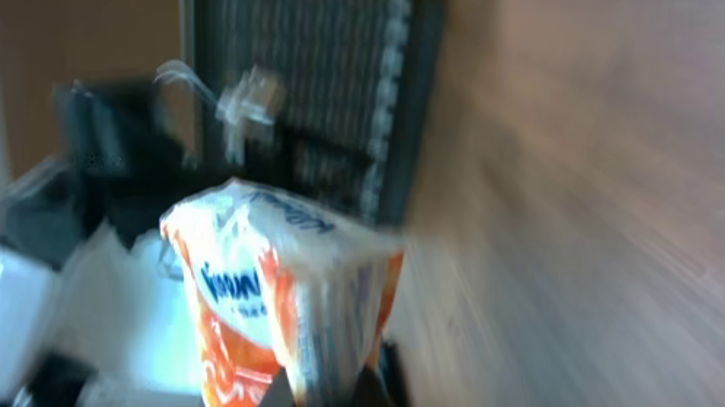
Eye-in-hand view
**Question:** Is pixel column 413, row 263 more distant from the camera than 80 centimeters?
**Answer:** no

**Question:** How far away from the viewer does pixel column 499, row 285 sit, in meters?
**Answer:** 0.354 meters

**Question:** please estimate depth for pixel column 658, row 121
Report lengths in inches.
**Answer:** 8.4 inches

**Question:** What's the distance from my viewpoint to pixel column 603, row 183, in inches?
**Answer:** 9.8 inches

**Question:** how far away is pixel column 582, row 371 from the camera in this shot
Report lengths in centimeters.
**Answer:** 25.3 centimeters

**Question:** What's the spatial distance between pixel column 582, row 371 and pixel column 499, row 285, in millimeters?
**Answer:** 106 millimeters

